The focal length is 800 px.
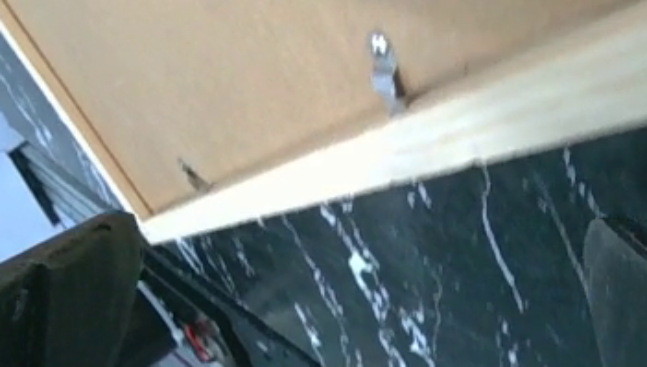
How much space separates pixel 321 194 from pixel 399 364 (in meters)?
0.118

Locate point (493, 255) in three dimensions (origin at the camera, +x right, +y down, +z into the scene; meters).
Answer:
(0.046, 0.019, 0.215)

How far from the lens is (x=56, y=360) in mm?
116

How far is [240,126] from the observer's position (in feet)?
0.934

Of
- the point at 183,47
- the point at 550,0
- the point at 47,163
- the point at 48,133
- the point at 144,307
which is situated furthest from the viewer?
the point at 47,163

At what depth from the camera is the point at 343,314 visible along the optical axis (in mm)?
338

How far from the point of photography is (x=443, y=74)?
174 millimetres

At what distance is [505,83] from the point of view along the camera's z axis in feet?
0.457

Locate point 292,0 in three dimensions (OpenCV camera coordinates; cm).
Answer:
(-0.8, -4.8, 20.9)

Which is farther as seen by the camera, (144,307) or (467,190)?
(144,307)

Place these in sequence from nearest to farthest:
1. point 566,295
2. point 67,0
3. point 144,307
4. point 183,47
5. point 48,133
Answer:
point 566,295
point 183,47
point 67,0
point 144,307
point 48,133

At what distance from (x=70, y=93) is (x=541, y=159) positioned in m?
0.328

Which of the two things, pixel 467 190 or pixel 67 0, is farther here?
pixel 67 0

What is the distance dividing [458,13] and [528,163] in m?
0.041

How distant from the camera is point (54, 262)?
118mm

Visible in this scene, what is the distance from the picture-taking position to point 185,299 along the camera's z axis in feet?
1.856

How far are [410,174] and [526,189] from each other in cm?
2.8

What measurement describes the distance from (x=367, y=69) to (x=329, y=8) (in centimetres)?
1.8

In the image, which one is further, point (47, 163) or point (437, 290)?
point (47, 163)

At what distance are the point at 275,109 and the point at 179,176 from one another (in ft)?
0.431

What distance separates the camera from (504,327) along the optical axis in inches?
9.19

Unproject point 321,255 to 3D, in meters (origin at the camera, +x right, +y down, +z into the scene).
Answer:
(0.000, 0.028, 0.320)

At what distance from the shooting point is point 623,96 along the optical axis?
118 mm
